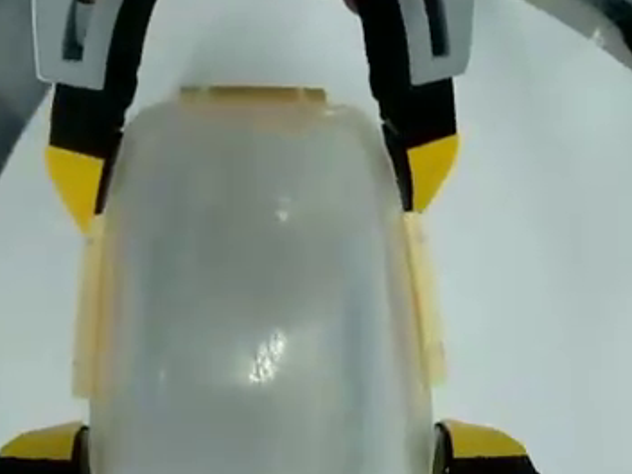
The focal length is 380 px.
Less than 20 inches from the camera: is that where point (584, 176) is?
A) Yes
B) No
A
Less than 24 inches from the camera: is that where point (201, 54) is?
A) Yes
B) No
A
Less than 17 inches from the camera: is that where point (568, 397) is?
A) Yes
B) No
A
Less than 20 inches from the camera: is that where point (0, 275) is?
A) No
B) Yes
B
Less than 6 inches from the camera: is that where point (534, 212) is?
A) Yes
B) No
B
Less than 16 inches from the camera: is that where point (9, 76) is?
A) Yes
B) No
A
